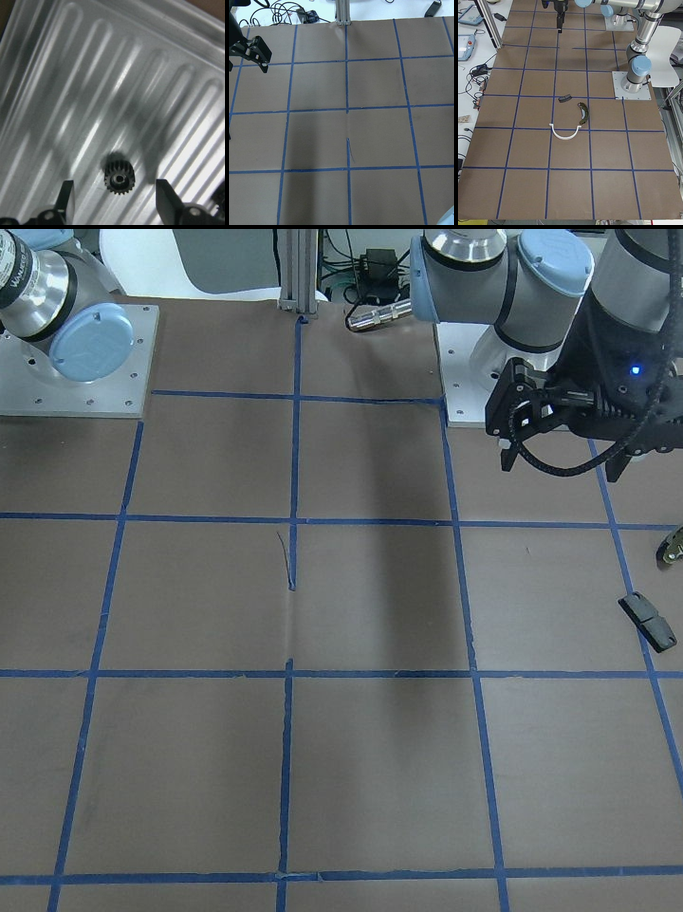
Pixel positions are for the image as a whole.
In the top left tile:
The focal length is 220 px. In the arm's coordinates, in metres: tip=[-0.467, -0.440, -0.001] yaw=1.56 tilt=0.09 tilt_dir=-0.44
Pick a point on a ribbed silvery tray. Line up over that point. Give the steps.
Ribbed silvery tray: at (88, 84)
Where the gripper would land: (114, 191)
Gap right in the image ≈ -0.017 m
Gap up in the image ≈ 0.078 m
Image right, in the arm's axes = (cos(yaw), sin(yaw)) = (cos(1.56), sin(1.56)) = (0.011, 1.000)
Image up, in the arm's axes = (-sin(yaw), cos(yaw)) = (-1.000, 0.011)
Move = gap right · image right + gap up · image up = -0.017 · (0.011, 1.000) + 0.078 · (-1.000, 0.011) = (-0.078, -0.016) m
New position = tip + move = (-0.467, -0.440) + (-0.078, -0.016) = (-0.545, -0.456) m
Length of the move = √((-0.078)² + (-0.016)²) = 0.080 m
Lined up before moving (within 0.02 m)? 0.080 ≥ 0.02, so no
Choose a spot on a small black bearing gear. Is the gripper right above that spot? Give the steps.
Small black bearing gear: at (119, 178)
Where the gripper would land: (114, 191)
Gap right in the image ≈ 0.004 m
Gap up in the image ≈ 0.012 m
Image right, in the arm's axes = (cos(yaw), sin(yaw)) = (cos(1.56), sin(1.56)) = (0.011, 1.000)
Image up, in the arm's axes = (-sin(yaw), cos(yaw)) = (-1.000, 0.011)
Move = gap right · image right + gap up · image up = 0.004 · (0.011, 1.000) + 0.012 · (-1.000, 0.011) = (-0.012, 0.004) m
New position = tip + move = (-0.467, -0.440) + (-0.012, 0.004) = (-0.479, -0.436) m
Length of the move = √((-0.012)² + 0.004²) = 0.013 m
Lined up (within 0.02 m)? 0.013 < 0.02, so yes
